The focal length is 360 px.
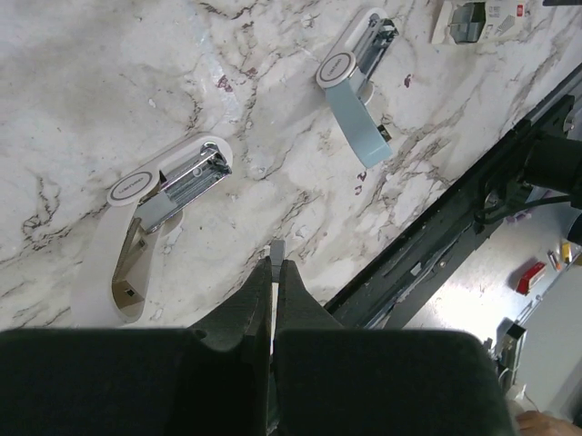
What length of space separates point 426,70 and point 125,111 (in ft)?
0.745

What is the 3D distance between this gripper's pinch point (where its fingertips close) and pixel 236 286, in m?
0.109

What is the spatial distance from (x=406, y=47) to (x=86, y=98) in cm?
21.3

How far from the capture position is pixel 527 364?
1901mm

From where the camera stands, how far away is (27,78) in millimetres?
139

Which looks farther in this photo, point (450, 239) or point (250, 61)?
point (450, 239)

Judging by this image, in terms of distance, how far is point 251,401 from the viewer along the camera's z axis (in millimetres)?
61

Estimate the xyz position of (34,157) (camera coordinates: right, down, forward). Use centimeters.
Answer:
(-11.1, -2.8, 15.1)

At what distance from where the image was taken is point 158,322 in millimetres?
222

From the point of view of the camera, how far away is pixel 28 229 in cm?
16.0

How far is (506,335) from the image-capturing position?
75.3 centimetres

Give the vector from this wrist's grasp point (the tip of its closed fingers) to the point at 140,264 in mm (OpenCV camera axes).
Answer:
(-59, -1, 3)

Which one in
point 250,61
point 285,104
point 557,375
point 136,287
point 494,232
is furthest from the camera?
point 557,375

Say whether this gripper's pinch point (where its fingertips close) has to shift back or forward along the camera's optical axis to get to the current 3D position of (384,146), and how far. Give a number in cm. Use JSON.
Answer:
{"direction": "forward", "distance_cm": 2.6}

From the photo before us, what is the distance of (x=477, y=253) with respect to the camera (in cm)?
48.8

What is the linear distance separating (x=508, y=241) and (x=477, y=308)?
122 millimetres

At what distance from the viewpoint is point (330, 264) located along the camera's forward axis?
0.303 m

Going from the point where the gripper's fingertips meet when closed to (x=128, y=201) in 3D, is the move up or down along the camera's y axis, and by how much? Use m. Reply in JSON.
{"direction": "up", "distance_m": 0.028}

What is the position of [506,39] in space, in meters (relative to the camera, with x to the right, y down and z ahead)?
(0.199, -0.171, 0.329)

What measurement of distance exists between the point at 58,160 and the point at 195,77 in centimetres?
7.4

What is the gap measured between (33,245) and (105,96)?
7.7 centimetres

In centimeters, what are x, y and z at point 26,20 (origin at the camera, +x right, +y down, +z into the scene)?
(-10.0, -7.6, 13.3)

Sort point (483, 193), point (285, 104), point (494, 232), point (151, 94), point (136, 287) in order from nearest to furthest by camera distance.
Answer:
point (136, 287) < point (151, 94) < point (285, 104) < point (483, 193) < point (494, 232)

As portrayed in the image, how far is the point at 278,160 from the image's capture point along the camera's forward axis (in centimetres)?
22.8

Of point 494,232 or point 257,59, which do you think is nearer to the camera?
point 257,59

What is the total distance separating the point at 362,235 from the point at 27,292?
239mm

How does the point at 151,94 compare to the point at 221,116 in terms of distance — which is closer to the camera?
the point at 151,94
